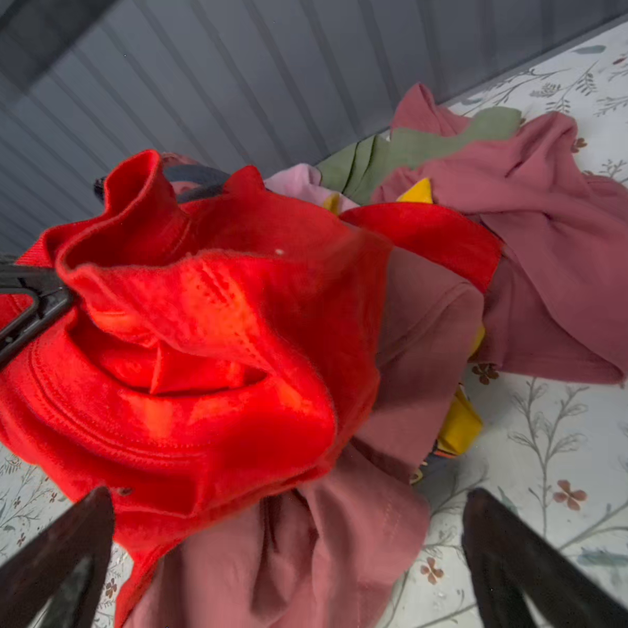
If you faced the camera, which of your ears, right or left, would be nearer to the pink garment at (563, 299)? left
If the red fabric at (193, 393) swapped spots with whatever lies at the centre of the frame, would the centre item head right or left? left
